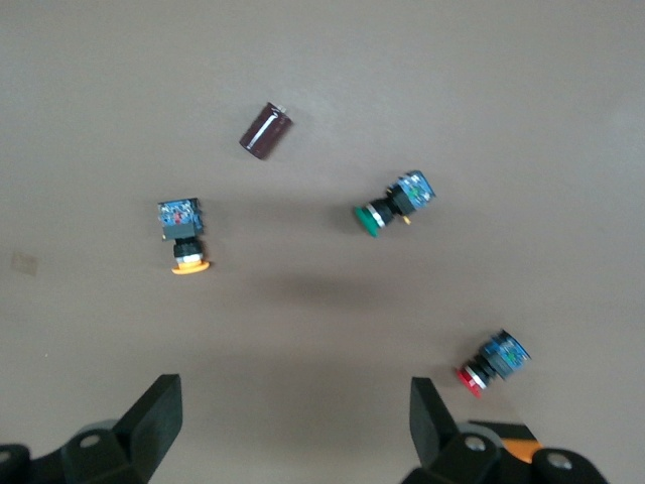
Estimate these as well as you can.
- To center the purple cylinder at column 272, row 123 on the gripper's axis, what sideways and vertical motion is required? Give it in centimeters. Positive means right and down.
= (-3.9, -15.2)
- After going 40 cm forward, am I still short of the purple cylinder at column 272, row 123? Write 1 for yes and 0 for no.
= 0
